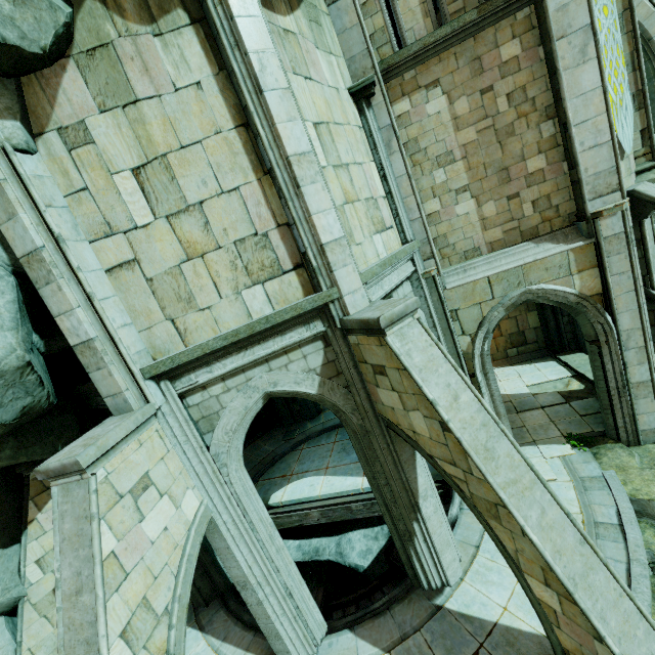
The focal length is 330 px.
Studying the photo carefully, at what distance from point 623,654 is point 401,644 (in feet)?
13.6

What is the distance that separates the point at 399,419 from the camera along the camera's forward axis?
577cm

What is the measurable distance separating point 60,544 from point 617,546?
998 cm

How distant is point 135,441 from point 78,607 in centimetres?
196

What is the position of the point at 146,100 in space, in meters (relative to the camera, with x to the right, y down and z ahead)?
(-2.75, -3.46, 4.99)

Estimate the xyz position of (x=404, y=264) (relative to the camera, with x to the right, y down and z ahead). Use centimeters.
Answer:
(191, -155, 808)

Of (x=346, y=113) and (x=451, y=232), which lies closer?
(x=346, y=113)

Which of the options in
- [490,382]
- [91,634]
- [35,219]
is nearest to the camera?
[91,634]

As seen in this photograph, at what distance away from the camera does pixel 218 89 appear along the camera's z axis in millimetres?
5121

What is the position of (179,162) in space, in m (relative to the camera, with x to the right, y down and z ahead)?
(-2.35, -2.63, 5.20)

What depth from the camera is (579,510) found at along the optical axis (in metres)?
7.75

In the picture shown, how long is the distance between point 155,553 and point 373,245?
6.63 metres

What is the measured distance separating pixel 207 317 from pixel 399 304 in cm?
326

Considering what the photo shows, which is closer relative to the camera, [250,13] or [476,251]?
[250,13]

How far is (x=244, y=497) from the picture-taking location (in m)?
6.33

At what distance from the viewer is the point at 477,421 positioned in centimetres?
481

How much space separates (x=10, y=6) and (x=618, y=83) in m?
11.0

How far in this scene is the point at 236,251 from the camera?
5.57 m

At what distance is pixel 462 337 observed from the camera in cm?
900

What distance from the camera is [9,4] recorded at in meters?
4.00

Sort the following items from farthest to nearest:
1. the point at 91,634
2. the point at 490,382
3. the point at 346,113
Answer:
the point at 490,382 → the point at 346,113 → the point at 91,634

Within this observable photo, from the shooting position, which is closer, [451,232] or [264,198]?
[264,198]

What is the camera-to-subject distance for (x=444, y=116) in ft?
26.1
